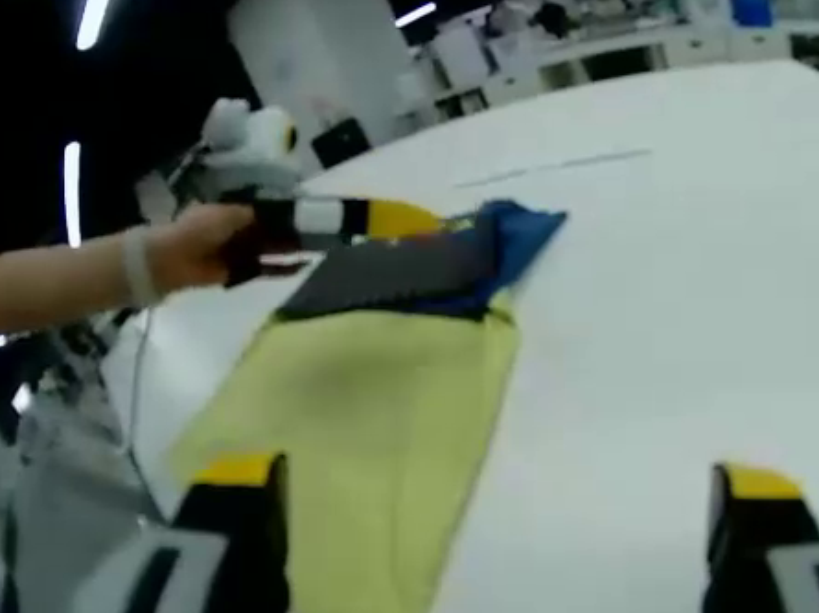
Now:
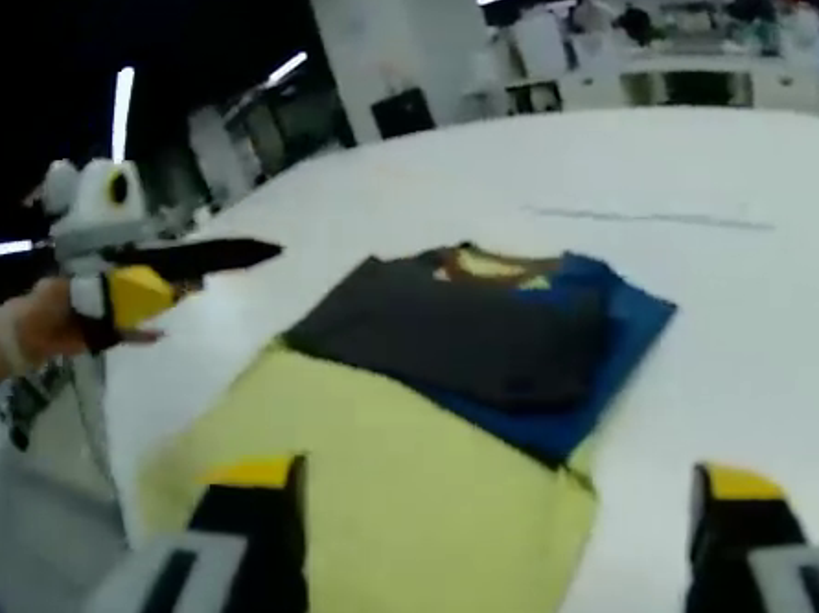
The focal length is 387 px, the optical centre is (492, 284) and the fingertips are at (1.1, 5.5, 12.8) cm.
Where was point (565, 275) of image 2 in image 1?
[480, 214]
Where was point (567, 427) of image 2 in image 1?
[486, 291]
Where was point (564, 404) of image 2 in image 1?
[481, 279]
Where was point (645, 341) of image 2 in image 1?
[539, 238]
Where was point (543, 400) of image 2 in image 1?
[468, 281]
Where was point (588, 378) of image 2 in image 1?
[498, 263]
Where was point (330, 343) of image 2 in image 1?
[314, 303]
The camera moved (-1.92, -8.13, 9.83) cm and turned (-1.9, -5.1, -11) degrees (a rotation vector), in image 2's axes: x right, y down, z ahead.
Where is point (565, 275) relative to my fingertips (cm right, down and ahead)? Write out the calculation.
In image 1: (480, 214)
Lens distortion: small
Without the rotation = (480, 214) rotated by (1.9, 5.1, 11) degrees = (529, 203)
Shift in y = 203 - 275 = -72 px
Pixels from centre = 203 - 284 = -81 px
Depth = (focal length * move down - pixels from centre * move ahead) / shift = (387 * (-8.13) - (-81) * 9.83) / (-72) = (-3146.31 - (-796.23)) / (-72) = -2350.08 / (-72) = 32.6 cm
Right of the camera: about 6.3 cm
Down from the camera: about -0.8 cm
From the fingertips = (right, down, depth) - fingertips = (6.3, -0.8, 32.6) - (1.1, 5.5, 12.8) = (5.2, -6.3, 19.8) cm
Between the fingers? no
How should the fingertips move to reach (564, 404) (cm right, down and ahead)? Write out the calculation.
In image 1: (481, 279)
Lens distortion: small
Without the rotation = (481, 279) rotated by (1.9, 5.1, 11) degrees = (518, 267)
Shift in y = 267 - 404 = -137 px
Pixels from centre = 267 - 284 = -17 px
Depth = (focal length * move down - pixels from centre * move ahead) / shift = (387 * (-8.13) - (-17) * 9.83) / (-137) = (-3146.31 - (-167.11)) / (-137) = -2979.2 / (-137) = 21.7 cm
Right of the camera: about 4.2 cm
Down from the camera: about 7.1 cm
From the fingertips = (right, down, depth) - fingertips = (4.2, 7.1, 21.7) - (1.1, 5.5, 12.8) = (3.1, 1.6, 8.9) cm
Between the fingers? no
